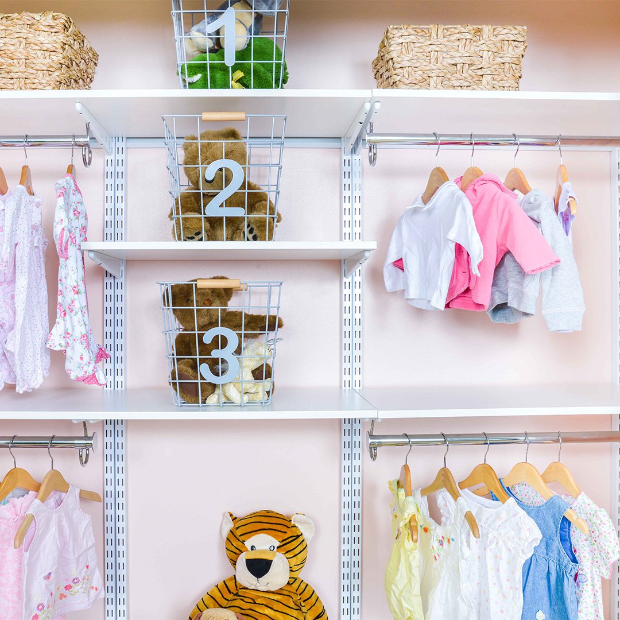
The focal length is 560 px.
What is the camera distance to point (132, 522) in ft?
5.07

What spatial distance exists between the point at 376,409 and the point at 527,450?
1.89 ft

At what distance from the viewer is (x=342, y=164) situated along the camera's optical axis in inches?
61.1

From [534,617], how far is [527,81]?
1.39 m

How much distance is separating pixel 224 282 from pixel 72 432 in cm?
71

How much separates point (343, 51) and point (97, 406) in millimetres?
1145

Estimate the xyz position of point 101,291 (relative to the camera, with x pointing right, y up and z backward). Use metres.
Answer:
(-0.57, 0.05, -1.53)

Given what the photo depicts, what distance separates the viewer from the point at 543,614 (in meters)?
1.25

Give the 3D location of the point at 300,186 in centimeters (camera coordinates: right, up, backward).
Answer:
(-3, 34, -155)

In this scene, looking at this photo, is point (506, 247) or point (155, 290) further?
point (155, 290)

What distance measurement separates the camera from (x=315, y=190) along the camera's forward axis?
5.10 ft

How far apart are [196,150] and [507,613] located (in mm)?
1256

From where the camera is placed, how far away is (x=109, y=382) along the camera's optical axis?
1507 mm

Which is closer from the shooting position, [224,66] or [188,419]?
[224,66]

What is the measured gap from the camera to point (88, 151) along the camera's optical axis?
139 cm

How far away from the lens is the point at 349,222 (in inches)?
60.9

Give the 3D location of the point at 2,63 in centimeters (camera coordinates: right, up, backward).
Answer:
(-69, 56, -125)

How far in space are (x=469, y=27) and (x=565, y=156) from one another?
0.53m

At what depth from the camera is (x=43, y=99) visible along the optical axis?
1.22 meters

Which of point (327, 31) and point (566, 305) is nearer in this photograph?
point (566, 305)

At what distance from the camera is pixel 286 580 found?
1.40m
